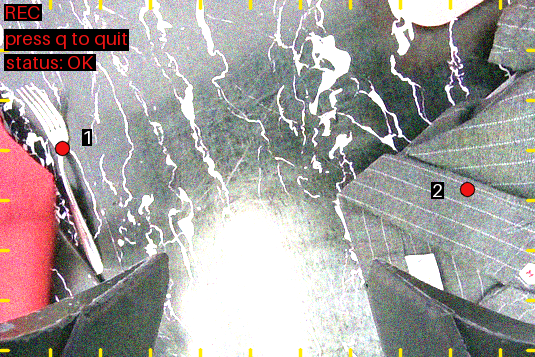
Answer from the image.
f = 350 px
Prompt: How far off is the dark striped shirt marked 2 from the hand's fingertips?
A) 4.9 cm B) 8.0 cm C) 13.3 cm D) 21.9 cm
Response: C

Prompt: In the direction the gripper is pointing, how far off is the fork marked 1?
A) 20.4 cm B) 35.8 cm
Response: A

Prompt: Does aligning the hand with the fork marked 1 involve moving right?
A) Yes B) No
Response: B

